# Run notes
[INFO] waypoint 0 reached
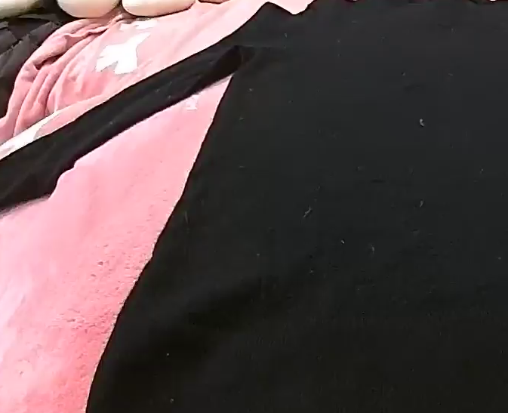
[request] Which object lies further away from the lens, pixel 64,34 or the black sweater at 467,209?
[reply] Pixel 64,34
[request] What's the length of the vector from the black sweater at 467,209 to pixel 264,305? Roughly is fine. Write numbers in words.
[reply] Four inches
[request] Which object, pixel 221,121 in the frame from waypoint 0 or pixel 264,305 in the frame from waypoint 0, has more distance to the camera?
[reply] Pixel 221,121 in the frame from waypoint 0
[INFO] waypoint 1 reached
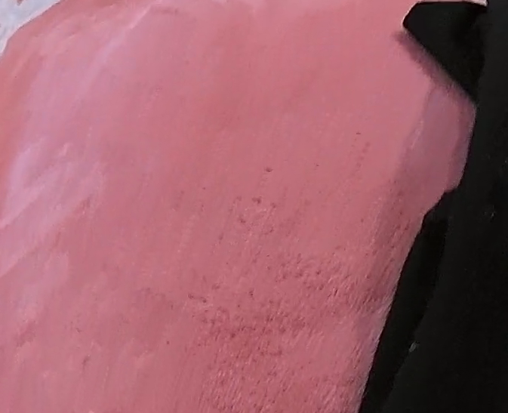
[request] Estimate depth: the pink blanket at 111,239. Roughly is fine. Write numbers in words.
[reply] Six inches
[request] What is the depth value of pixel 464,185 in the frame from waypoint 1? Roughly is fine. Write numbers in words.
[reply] Six inches
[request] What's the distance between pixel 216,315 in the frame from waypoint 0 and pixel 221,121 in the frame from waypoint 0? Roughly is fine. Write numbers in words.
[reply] Six inches
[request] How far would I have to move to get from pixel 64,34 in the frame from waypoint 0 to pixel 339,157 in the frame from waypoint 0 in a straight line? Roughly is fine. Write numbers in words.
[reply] Thirty-one inches
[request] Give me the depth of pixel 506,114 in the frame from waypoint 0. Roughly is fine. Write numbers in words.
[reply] Ten inches
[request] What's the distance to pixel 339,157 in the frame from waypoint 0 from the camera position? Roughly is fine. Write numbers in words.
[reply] Ten inches
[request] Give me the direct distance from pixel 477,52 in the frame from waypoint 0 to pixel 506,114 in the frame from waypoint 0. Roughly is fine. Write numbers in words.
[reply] Four inches
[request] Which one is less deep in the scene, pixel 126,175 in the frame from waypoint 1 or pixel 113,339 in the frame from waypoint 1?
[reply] Pixel 113,339 in the frame from waypoint 1
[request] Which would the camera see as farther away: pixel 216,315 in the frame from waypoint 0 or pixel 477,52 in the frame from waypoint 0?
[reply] Pixel 477,52 in the frame from waypoint 0
